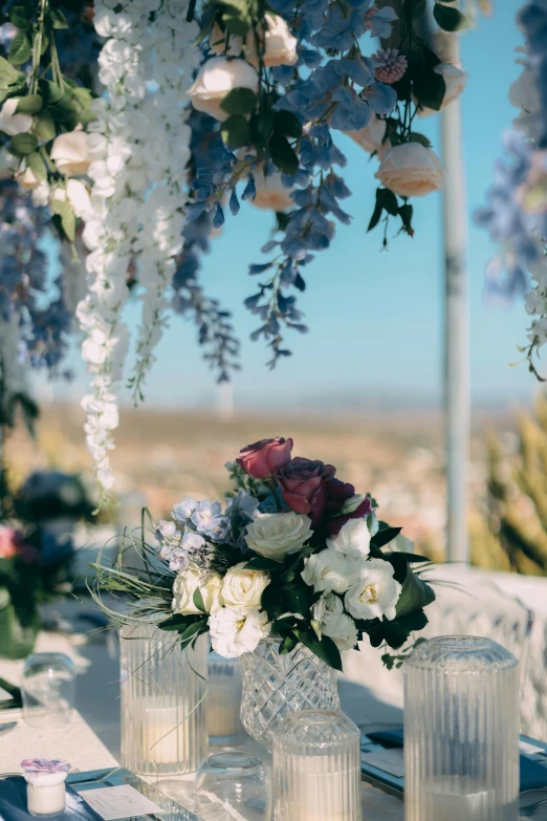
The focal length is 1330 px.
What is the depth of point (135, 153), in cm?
163.5
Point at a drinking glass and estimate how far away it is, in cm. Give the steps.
Pixel: (48, 690)
Opposite edges: (47, 727), (49, 653)
Size in pixels = √((49 - 47)² + (727 - 653)²) = 74 px
Real size ≈ 9.9 cm
Distance from the camera = focal length · real size / size in pixels = 1330 · 9.9 / 74 = 177.9 cm
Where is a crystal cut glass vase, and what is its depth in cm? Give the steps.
Pixel: (283, 687)
Opposite edges: (241, 708), (327, 665)
Size in pixels = √((327 - 241)² + (708 - 665)²) = 96 px
Real size ≈ 10.7 cm
Distance from the camera = focal length · real size / size in pixels = 1330 · 10.7 / 96 = 148.2 cm
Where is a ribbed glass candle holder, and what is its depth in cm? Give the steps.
Pixel: (162, 701)
Opposite edges: (155, 627), (168, 774)
Size in pixels = √((168 - 155)² + (774 - 627)²) = 148 px
Real size ≈ 17.8 cm
Distance from the camera = focal length · real size / size in pixels = 1330 · 17.8 / 148 = 160.0 cm
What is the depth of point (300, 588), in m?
1.42
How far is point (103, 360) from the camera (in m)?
1.64
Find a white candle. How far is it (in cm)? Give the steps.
Pixel: (165, 733)
Opposite edges: (153, 698), (173, 763)
Size in pixels = √((173 - 153)² + (763 - 698)²) = 68 px
Real size ≈ 8.2 cm
Distance from the camera = focal length · real size / size in pixels = 1330 · 8.2 / 68 = 160.4 cm
